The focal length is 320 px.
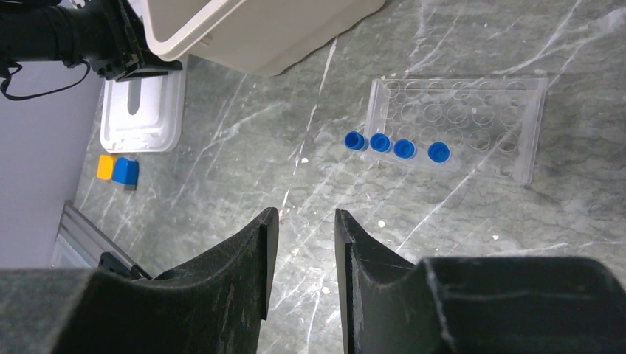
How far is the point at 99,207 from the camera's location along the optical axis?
59.3 centimetres

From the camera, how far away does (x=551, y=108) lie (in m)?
0.246

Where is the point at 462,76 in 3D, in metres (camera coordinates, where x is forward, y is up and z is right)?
(0.282, 0.088, 0.127)

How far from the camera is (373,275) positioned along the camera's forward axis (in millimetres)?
69

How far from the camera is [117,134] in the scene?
1.802 ft

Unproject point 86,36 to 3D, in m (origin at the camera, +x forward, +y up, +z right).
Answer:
(0.358, 0.157, -0.263)

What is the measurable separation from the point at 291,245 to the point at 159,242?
0.821ft

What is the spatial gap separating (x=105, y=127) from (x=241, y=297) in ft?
2.039

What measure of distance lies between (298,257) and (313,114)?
16.0cm

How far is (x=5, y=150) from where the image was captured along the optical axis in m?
0.553

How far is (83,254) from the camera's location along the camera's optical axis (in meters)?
0.601

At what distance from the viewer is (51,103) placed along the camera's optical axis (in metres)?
0.583

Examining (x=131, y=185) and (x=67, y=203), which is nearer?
(x=131, y=185)

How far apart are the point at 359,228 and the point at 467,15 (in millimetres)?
262

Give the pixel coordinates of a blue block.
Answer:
(118, 169)

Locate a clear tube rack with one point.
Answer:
(472, 125)

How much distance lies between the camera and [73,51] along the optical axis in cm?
35.6

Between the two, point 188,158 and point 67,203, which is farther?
point 67,203

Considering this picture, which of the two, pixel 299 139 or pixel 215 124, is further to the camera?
pixel 215 124
